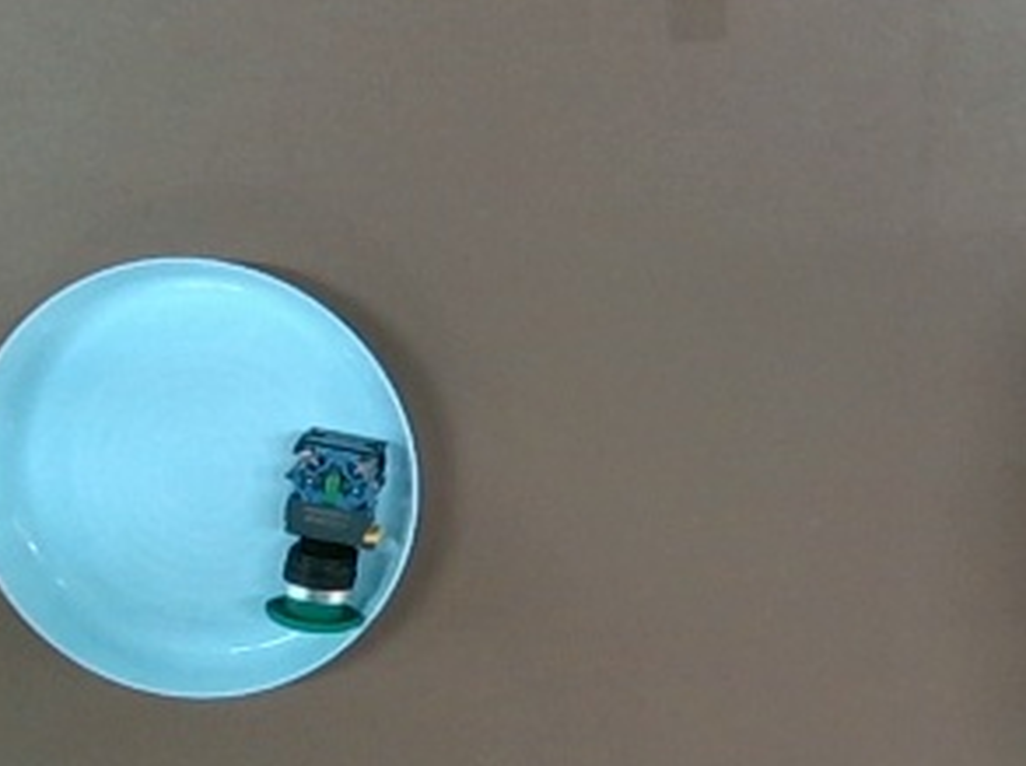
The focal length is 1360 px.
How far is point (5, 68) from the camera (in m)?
0.544
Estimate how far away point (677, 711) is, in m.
0.589
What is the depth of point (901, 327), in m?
0.563
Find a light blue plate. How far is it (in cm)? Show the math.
Pixel: (141, 407)
Edge pixels: (192, 260), (192, 694)
Size in pixels = 694 - 260 = 434 px
True size ≈ 18.2 cm
Distance from the camera = focal length × true size / size in pixels = 1360 × 18.2 / 434 = 57.0 cm
